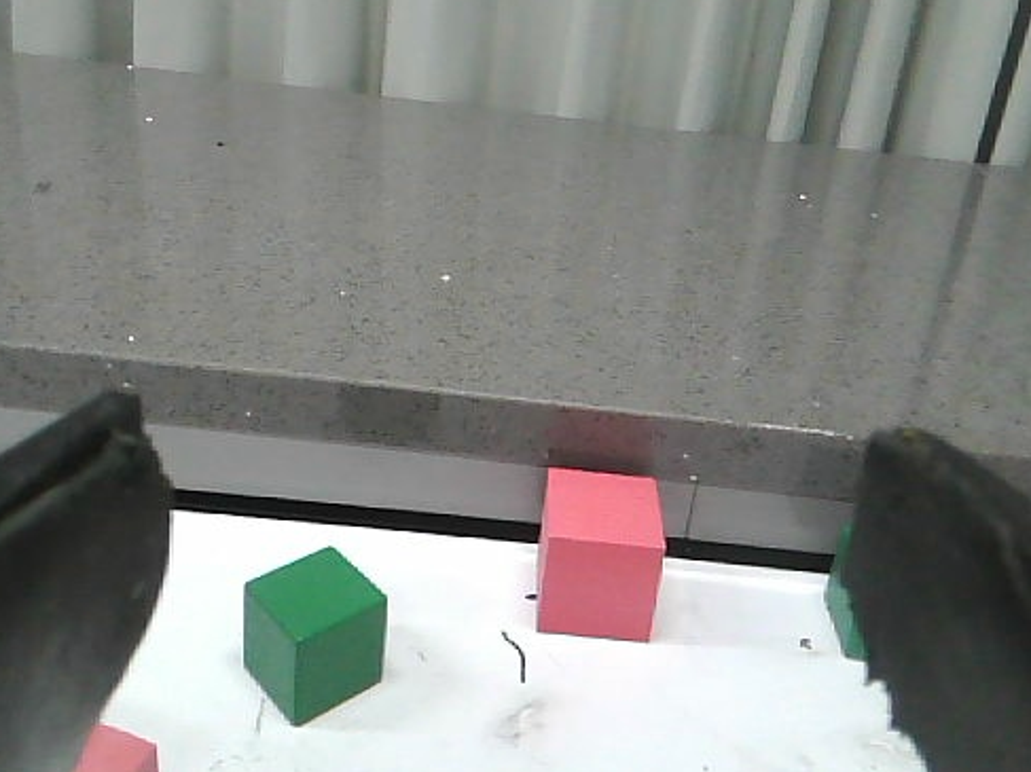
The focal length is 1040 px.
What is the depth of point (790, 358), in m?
0.648
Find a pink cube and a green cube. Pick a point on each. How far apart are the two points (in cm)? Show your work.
Pink cube: pixel (600, 567), depth: about 52.1 cm
Green cube: pixel (312, 612), depth: about 46.5 cm
Offset in the image plane: about 13.2 cm
Depth offset = 52.1 - 46.5 = 5.6 cm
Distance = sqrt(offset in the image plane^2 + depth offset^2) = sqrt(13.2^2 + 5.6^2) = 14.3 cm
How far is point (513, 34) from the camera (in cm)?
115.9
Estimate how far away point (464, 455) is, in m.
0.585
